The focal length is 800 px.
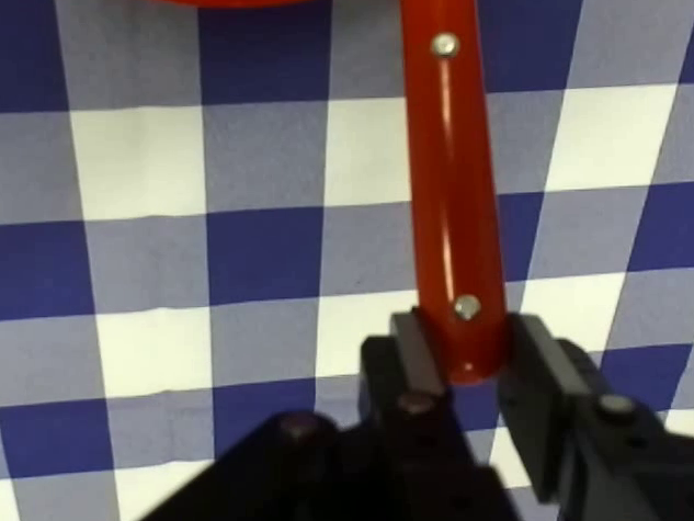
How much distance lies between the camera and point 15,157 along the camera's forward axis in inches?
10.48

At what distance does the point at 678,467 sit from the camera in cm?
10.8

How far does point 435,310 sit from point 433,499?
68 millimetres

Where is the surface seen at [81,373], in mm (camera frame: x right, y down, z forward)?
(-105, 45, 313)

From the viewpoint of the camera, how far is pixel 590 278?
33.8 cm

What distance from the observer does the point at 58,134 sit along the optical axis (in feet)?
0.871

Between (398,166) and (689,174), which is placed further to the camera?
(689,174)

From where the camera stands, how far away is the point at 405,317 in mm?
168

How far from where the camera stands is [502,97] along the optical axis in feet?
0.953

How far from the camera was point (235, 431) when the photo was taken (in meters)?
0.342

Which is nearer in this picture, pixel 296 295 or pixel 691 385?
pixel 296 295

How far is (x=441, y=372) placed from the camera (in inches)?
5.70

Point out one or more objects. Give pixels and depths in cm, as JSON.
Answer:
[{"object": "red-handled metal spoon", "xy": [450, 136], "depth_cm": 16.6}]

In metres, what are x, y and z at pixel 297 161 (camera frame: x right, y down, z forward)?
(-0.018, -0.035, 0.287)

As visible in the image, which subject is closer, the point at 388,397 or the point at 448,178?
the point at 388,397

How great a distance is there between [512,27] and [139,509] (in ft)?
0.831

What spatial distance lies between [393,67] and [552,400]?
16.8 cm

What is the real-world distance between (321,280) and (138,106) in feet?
0.314
